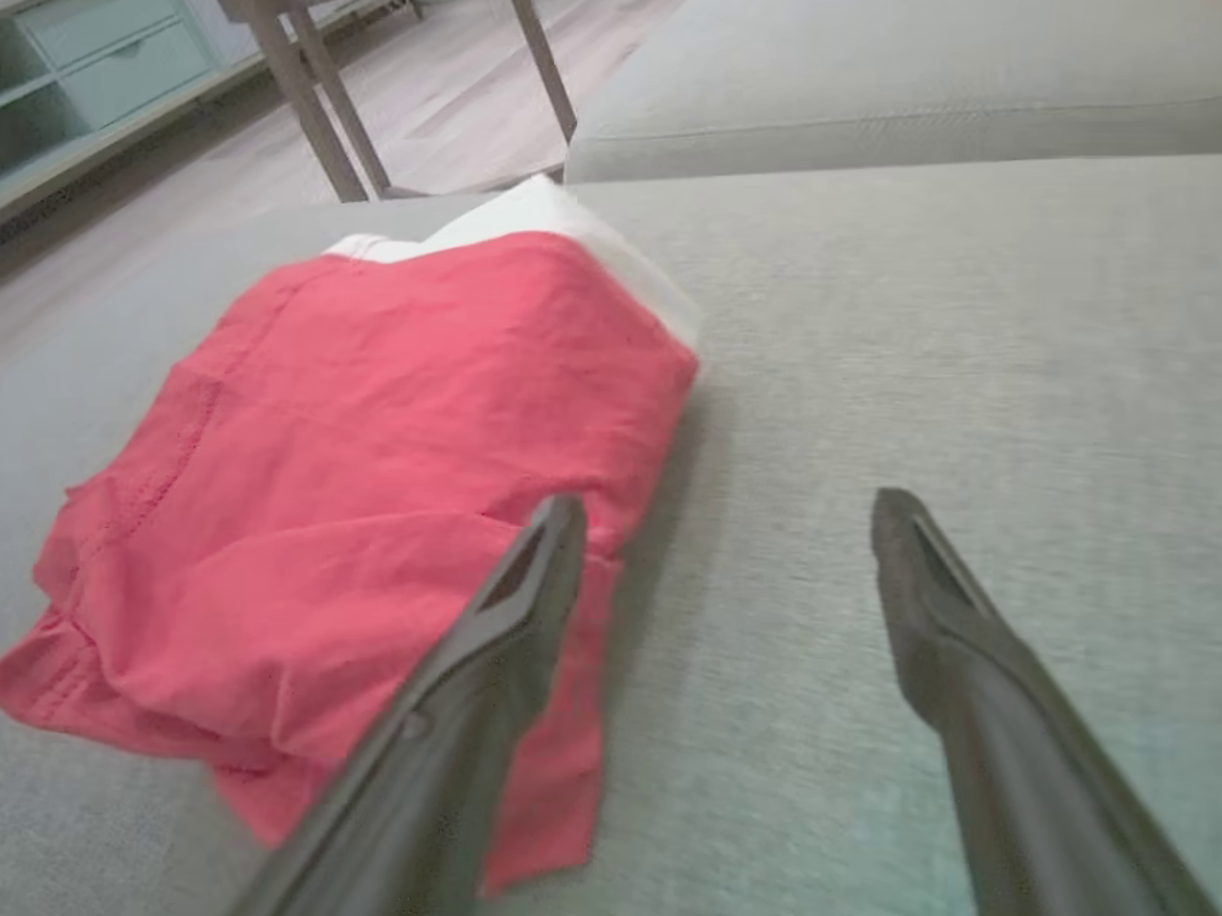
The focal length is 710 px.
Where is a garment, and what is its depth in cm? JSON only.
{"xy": [436, 387], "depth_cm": 17.3}
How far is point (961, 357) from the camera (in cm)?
22.9
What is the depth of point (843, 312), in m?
0.260
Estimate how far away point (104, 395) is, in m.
0.345
